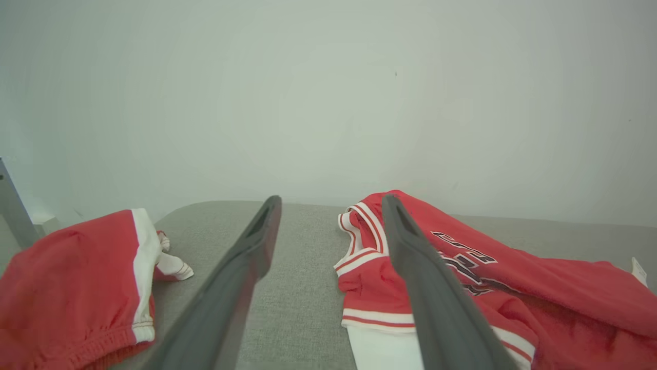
**Question:** Tell me how far into the scene the red jersey at (539, 288) sits, measured from the camera.
**Answer:** 23.7 cm

**Question:** Which is nearer in depth, point (442, 291) or point (316, 43)?
**Answer:** point (442, 291)

**Question:** Report the depth value at point (347, 184).
**Answer:** 62.2 cm

**Question:** I want to know how far point (516, 320) is from the camera.
**Answer:** 21.3 cm

